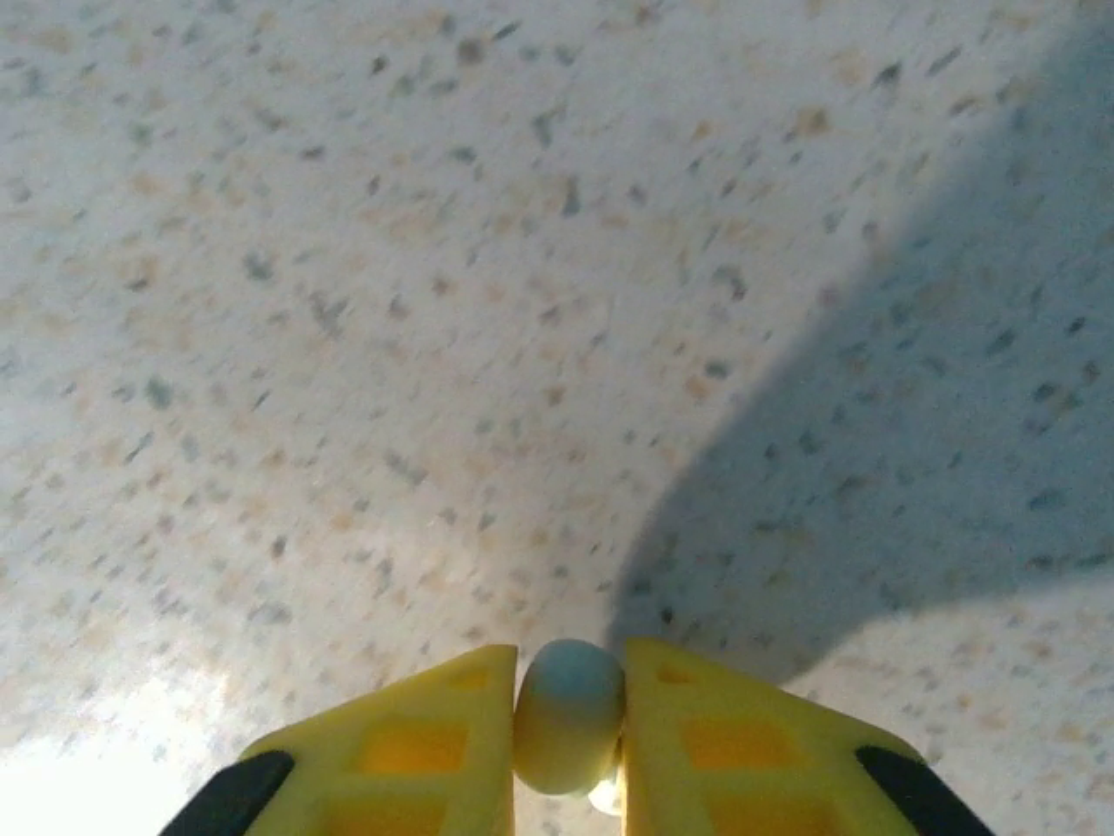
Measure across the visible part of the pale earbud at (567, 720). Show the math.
Real size ≈ 1.9 cm
Opposite edges: (556, 794), (581, 641)
Size in pixels = √((581 - 556)² + (794 - 641)²) = 155 px
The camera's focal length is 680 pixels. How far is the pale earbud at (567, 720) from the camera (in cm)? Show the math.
Depth = focal length × real size / size in pixels = 680 × 1.9 / 155 = 8.3 cm
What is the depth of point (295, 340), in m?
0.095
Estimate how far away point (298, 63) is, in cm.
8.5
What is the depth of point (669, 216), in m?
0.081
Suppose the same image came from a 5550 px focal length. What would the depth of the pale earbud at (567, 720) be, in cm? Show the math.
Depth = focal length × real size / size in pixels = 5550 × 1.9 / 155 = 68.0 cm
